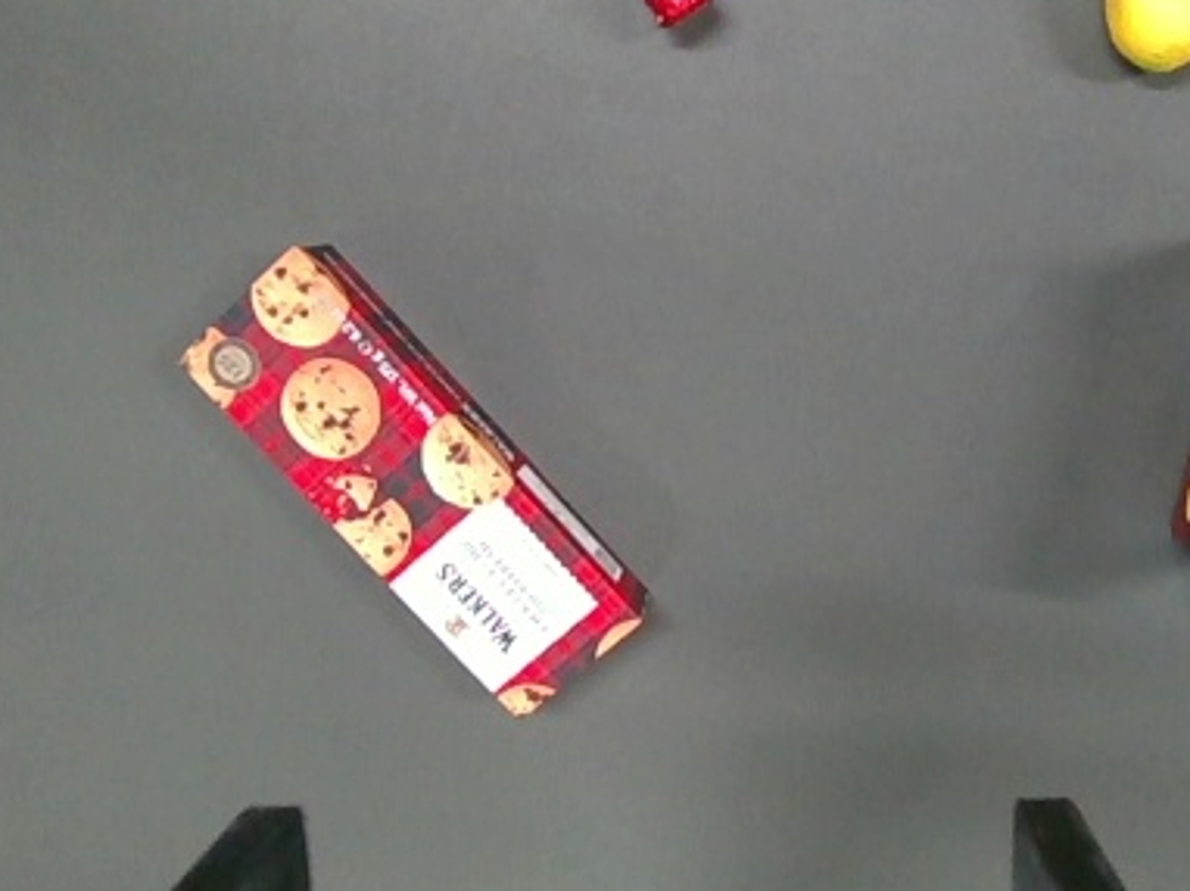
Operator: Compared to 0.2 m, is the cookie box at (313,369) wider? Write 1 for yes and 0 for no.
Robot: 0
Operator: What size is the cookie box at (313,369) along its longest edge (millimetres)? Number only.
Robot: 235
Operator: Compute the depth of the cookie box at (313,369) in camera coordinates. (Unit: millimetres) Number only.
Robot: 555
